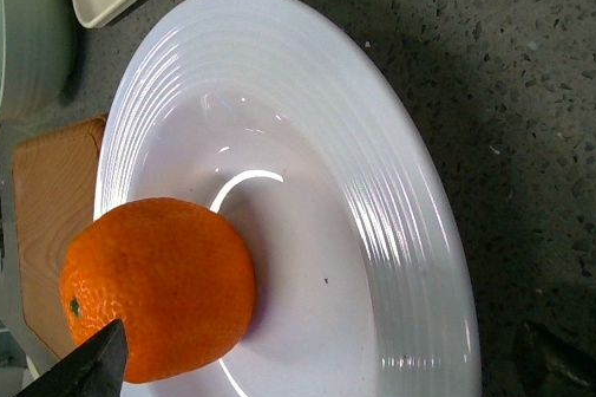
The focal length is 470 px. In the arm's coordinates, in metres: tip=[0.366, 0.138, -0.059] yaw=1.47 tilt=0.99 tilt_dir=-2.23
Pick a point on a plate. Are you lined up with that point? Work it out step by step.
Plate: at (366, 209)
Where the gripper would land, going straight down: (379, 316)
Gap right in the picture: about -0.004 m
Gap up in the picture: about 0.026 m
Picture right, in the arm's axes = (cos(yaw), sin(yaw)) = (cos(1.47), sin(1.47)) = (0.101, 0.995)
Picture up, in the arm's axes = (-sin(yaw), cos(yaw)) = (-0.995, 0.101)
Move = gap right * picture right + gap up * picture up = -0.004 * (0.101, 0.995) + 0.026 * (-0.995, 0.101) = (-0.026, -0.001) m
Goal = tip + move = (0.366, 0.138) + (-0.026, -0.001) = (0.340, 0.137) m
Distance to move = sqrt((-0.026)^2 + (-0.001)^2) = 0.026 m
Lined up (within 0.02 m)? 0.026 >= 0.02, so no
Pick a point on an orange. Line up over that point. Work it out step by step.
Orange: at (159, 293)
Where the gripper would land, going straight down: (379, 316)
Gap right in the picture: about -0.073 m
Gap up in the picture: about -0.004 m
Picture right, in the arm's axes = (cos(yaw), sin(yaw)) = (cos(1.47), sin(1.47)) = (0.101, 0.995)
Picture up, in the arm's axes = (-sin(yaw), cos(yaw)) = (-0.995, 0.101)
Move = gap right * picture right + gap up * picture up = -0.073 * (0.101, 0.995) + (-0.004) * (-0.995, 0.101) = (-0.003, -0.073) m
Goal = tip + move = (0.366, 0.138) + (-0.003, -0.073) = (0.363, 0.065) m
Distance to move = sqrt((-0.003)^2 + (-0.073)^2) = 0.073 m
Lined up before the move (within 0.02 m)? 0.073 >= 0.02, so no
